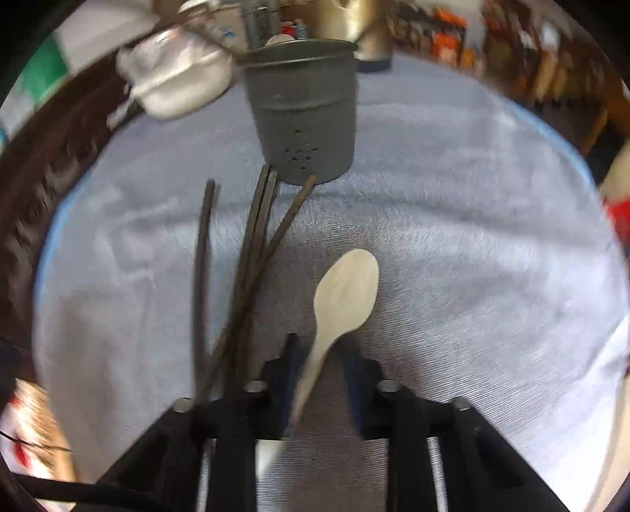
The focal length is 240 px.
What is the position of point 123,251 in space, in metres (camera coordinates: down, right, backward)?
(-0.020, -0.147, -0.139)

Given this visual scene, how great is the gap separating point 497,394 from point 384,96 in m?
0.283

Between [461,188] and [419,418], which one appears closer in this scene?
[419,418]

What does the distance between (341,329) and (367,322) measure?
1.3cm

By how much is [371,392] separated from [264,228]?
0.106 metres

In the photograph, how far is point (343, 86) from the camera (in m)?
0.111

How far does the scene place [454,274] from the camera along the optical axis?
11.7 cm

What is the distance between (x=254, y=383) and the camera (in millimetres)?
79

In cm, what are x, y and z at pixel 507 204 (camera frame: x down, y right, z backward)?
(-5.5, 14.4, -13.5)

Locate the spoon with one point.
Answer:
[342, 295]

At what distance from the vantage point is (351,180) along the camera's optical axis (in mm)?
149

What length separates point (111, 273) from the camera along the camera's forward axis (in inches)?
5.17

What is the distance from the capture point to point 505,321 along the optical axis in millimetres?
104

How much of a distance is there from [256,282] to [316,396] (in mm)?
65

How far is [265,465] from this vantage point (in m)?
0.087

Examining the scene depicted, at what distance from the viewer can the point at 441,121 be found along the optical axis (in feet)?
0.583

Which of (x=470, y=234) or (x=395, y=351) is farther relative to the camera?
(x=470, y=234)

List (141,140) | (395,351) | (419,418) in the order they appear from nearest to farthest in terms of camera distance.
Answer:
(419,418) → (395,351) → (141,140)
